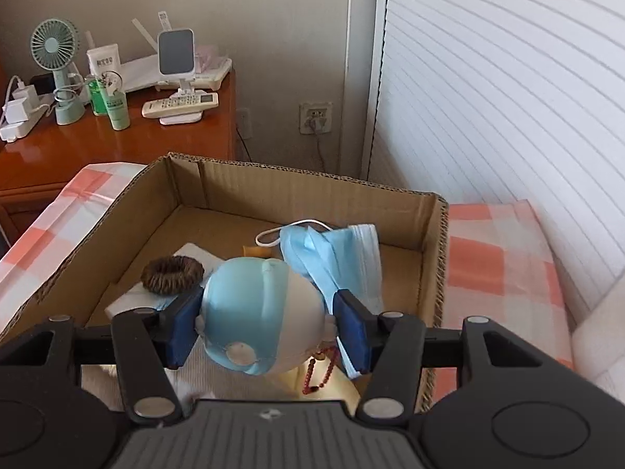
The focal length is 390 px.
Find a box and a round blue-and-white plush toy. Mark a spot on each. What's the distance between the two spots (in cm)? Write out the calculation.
Box: at (183, 199), depth ~ 38.2 cm
Round blue-and-white plush toy: at (264, 319), depth ~ 11.2 cm
Difference across the image ~ 9.4 cm
Depth difference = 38.2 - 11.2 = 27.0 cm
Distance = sqrt(difference across the image**2 + depth difference**2) = sqrt(9.4**2 + 27.0**2) = 28.6 cm
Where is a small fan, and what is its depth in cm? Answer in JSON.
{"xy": [55, 37], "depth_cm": 60.6}
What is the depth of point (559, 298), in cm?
28.2
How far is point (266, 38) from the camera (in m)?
0.845
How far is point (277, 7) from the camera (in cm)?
79.6
